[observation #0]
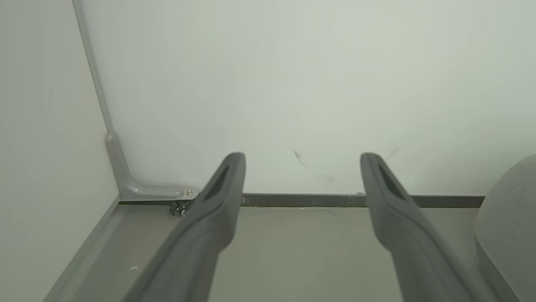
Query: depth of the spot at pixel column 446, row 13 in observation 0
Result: approximately 62.2 cm
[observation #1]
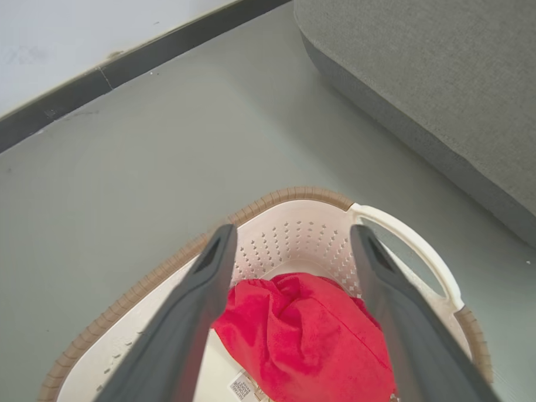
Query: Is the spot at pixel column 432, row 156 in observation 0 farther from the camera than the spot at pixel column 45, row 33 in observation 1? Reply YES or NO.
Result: YES
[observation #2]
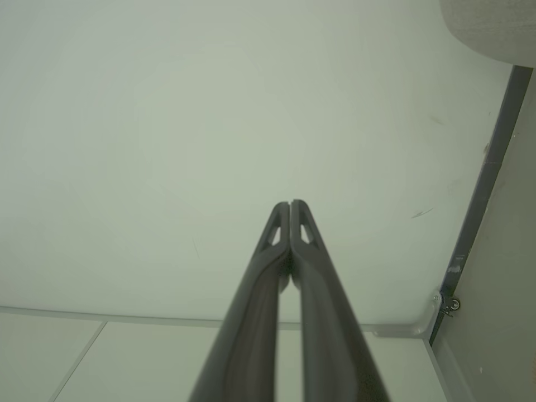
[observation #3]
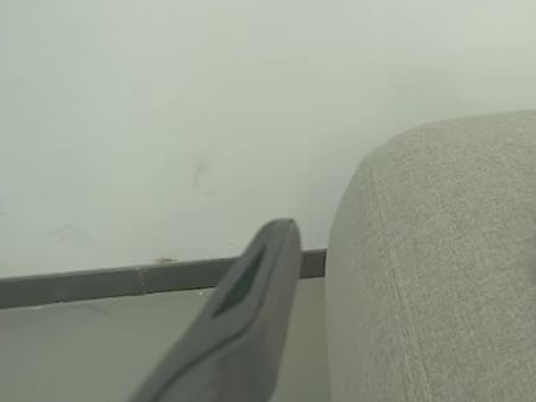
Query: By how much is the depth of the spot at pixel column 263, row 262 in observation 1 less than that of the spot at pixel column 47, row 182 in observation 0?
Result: 26.3 cm
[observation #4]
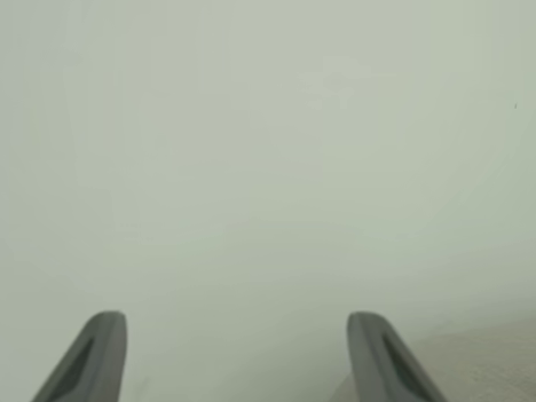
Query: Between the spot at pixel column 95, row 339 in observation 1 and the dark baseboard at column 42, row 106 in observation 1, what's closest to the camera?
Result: the spot at pixel column 95, row 339 in observation 1
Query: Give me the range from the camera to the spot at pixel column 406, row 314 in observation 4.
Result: approximately 99.4 cm
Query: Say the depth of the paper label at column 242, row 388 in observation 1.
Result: approximately 35.2 cm
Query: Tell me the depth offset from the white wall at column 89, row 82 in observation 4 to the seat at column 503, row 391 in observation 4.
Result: approximately -10.7 cm
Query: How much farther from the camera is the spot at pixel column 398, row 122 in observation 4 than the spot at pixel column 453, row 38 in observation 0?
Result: 22.8 cm
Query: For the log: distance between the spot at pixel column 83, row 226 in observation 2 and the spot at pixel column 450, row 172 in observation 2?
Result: approximately 114.3 cm
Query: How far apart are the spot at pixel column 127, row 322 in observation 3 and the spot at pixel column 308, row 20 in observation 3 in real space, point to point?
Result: approximately 47.6 cm
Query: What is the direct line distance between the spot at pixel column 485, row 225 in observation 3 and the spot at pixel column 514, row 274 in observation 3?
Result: approximately 4.8 cm
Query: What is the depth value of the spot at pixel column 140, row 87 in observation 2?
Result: approximately 70.5 cm
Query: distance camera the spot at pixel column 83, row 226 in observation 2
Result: approximately 93.2 cm
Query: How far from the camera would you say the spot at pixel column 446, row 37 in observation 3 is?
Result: approximately 72.2 cm
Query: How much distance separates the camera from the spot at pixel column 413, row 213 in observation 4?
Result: approximately 94.1 cm
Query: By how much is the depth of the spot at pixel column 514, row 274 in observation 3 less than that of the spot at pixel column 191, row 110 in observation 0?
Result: 50.5 cm
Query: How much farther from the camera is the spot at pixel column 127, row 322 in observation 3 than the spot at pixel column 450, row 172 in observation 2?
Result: 14.5 cm
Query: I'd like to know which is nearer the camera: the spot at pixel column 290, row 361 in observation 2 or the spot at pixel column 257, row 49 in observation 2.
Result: the spot at pixel column 257, row 49 in observation 2
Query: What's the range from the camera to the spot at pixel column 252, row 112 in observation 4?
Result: approximately 76.4 cm
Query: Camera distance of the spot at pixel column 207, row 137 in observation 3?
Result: approximately 80.5 cm
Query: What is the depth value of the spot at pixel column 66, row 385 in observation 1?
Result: approximately 23.7 cm
